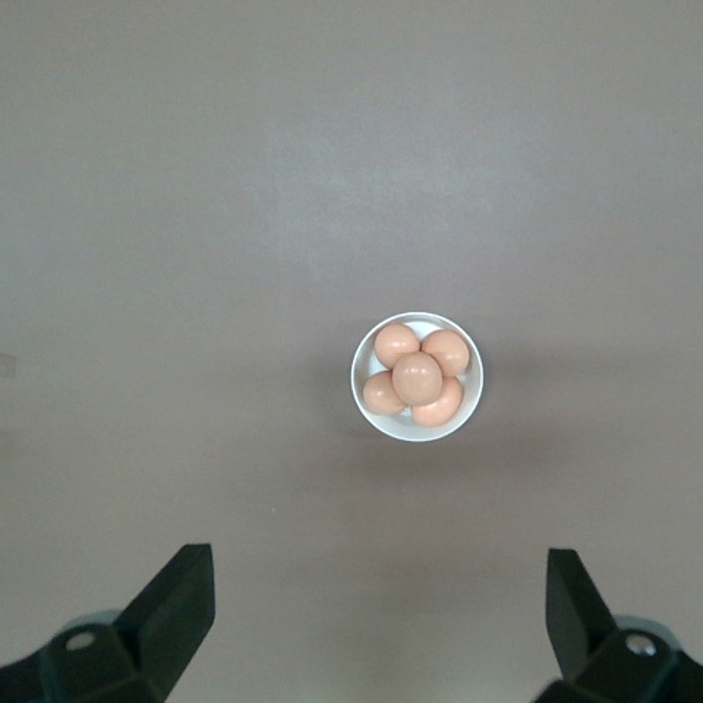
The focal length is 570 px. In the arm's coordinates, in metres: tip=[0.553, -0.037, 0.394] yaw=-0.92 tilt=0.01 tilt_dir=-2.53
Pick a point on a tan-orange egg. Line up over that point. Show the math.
Tan-orange egg: pixel (440, 410)
Spot straight below the gripper: (406, 372)
Error right in the image ~ 0.030 m
Error up in the image ~ -0.038 m
Image right, in the arm's axes = (cos(yaw), sin(yaw)) = (cos(-0.92), sin(-0.92)) = (0.606, -0.796)
Image up, in the arm's axes = (-sin(yaw), cos(yaw)) = (0.796, 0.606)
Move = error right * image right + error up * image up = 0.030 * (0.606, -0.796) + (-0.038) * (0.796, 0.606) = (-0.012, -0.047) m
New position = tip + move = (0.553, -0.037) + (-0.012, -0.047) = (0.541, -0.084) m
Length of the move = sqrt((-0.012)**2 + (-0.047)**2) = 0.049 m
Lined up to begin with (within 0.02 m)? 0.049 >= 0.02, so no
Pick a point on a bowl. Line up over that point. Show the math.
Bowl: pixel (400, 425)
Spot straight below the gripper: (406, 372)
Error right in the image ~ -0.007 m
Error up in the image ~ -0.055 m
Image right, in the arm's axes = (cos(yaw), sin(yaw)) = (cos(-0.92), sin(-0.92)) = (0.606, -0.796)
Image up, in the arm's axes = (-sin(yaw), cos(yaw)) = (0.796, 0.606)
Move = error right * image right + error up * image up = -0.007 * (0.606, -0.796) + (-0.055) * (0.796, 0.606) = (-0.048, -0.028) m
New position = tip + move = (0.553, -0.037) + (-0.048, -0.028) = (0.505, -0.065) m
Length of the move = sqrt((-0.048)**2 + (-0.028)**2) = 0.056 m
Lined up to begin with (within 0.02 m)? 0.056 >= 0.02, so no
